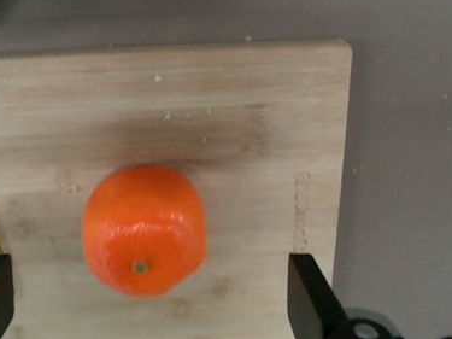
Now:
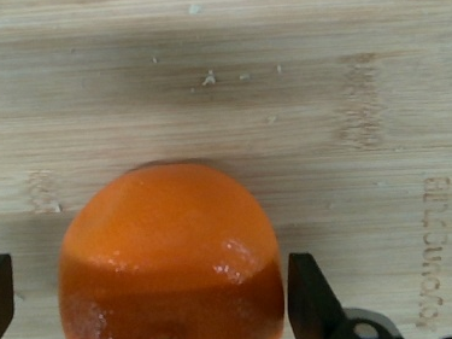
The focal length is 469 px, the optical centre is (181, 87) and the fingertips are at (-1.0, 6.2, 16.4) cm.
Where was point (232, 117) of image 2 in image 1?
[180, 138]
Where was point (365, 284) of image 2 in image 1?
[260, 232]
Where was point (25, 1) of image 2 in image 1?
[56, 71]
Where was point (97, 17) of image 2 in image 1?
[99, 81]
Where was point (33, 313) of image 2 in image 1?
[59, 249]
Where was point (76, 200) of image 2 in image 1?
[86, 184]
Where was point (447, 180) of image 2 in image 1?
[308, 174]
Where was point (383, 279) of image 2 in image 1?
[271, 229]
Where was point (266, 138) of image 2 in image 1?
[201, 149]
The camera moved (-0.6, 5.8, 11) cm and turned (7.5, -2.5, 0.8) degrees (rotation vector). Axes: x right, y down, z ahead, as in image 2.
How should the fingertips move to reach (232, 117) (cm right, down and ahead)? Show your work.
Match in image 1: (180, 138)
Lens distortion: small
Corrected for the turn = (180, 138) rotated by (-7.5, 2.5, -0.8) degrees = (202, 201)
Parallax in y = 201 - 117 = 84 px
Pixels from centre = 201 - 87 = 114 px
Depth = (focal length * move down - pixels from centre * move ahead) / parallax = (469 * 5.8 - 114 * 11) / 84 = (2720.2 - 1254) / 84 = 1466.2 / 84 = 17.5 cm
Right of the camera = (x - centre x) * depth / focal length = (232 - 181) * 17.5 / 469 = 1.9 cm
Down from the camera = (y - centre y) * depth / focal length = (117 - 87) * 17.5 / 469 = 1.1 cm
Offset = (right, down, depth) - fingertips = (1.9, 1.1, 17.5) - (-1.0, 6.2, 16.4) = (2.9, -5.1, 1.1) cm
Would the fingertips close on that exact spot? no
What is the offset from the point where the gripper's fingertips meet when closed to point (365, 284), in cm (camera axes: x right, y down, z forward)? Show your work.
Match in image 1: (260, 232)
Lens distortion: small
Corrected for the turn = (260, 232) rotated by (-7.5, 2.5, -0.8) degrees = (288, 303)
Parallax in x = 288 - 365 = -77 px
Pixels from centre = 288 - 181 = 107 px
Depth = (focal length * move right - pixels from centre * move ahead) / parallax = (469 * (-0.6) - 107 * 11) / (-77) = (-281.4 - 1177) / (-77) = -1458.4 / (-77) = 18.9 cm
Right of the camera ≈ 7.6 cm
Down from the camera ≈ 8.1 cm
Offset = (right, down, depth) - fingertips = (7.6, 8.1, 18.9) - (-1.0, 6.2, 16.4) = (8.6, 1.9, 2.5) cm
Would the fingertips close on that exact spot? no
